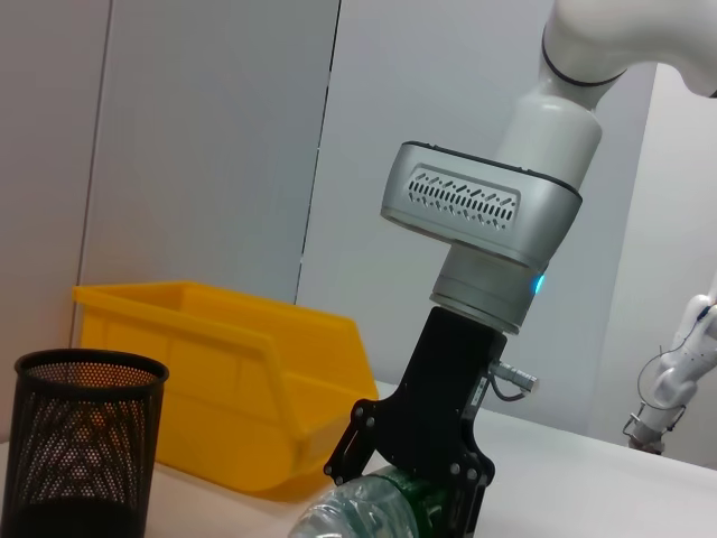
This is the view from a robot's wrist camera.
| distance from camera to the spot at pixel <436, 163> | 374 millimetres |
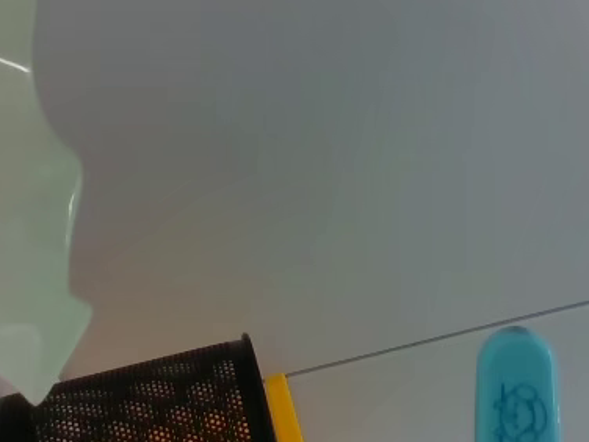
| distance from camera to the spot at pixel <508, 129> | 488 millimetres |
